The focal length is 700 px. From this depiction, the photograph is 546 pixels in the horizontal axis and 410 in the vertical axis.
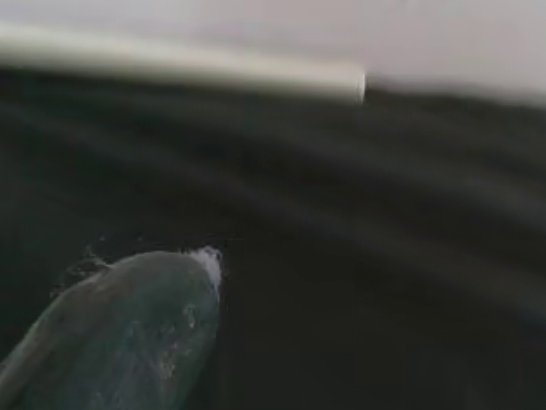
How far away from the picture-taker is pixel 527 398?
31.2 centimetres

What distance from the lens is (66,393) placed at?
6.7 centimetres

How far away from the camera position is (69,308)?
0.255 feet

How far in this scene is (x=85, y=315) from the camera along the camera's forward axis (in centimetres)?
7.6

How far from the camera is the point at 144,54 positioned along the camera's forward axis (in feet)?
2.103

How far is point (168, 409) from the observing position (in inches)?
3.30

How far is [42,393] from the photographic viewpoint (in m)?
0.067

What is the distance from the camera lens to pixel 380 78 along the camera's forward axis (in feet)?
2.214

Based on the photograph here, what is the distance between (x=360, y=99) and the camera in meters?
0.671
